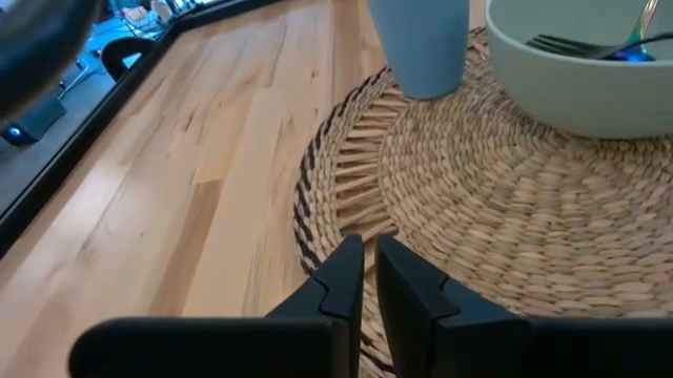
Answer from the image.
**Question:** How far off is pixel (350, 302) from pixel (576, 98)? Use centimeters.
**Answer:** 17.4 centimeters.

**Question:** Find the depth of pixel (224, 138). Use centimeters.
**Answer:** 36.4 centimeters.

**Question:** Give me the range from the camera to pixel (593, 91). Use centimeters.
**Answer:** 16.3 centimeters.

**Question:** How long would a straight line from pixel (224, 138) to pixel (86, 88) be? Use centimeters.
**Answer:** 407.7 centimeters.

**Question:** What's the camera's distance to pixel (263, 87)? Use centimeters.
**Answer:** 42.0 centimeters.

**Question:** Pixel (350, 302) is how far from the camera? Use centimeters.
**Answer:** 6.3 centimeters.

**Question:** Order pixel (460, 25) and pixel (86, 88) by distance to the camera: which is closest?
**Answer:** Pixel (460, 25).

**Question:** how far pixel (460, 25) from pixel (593, 91)
Use centimeters.
**Answer:** 12.5 centimeters.

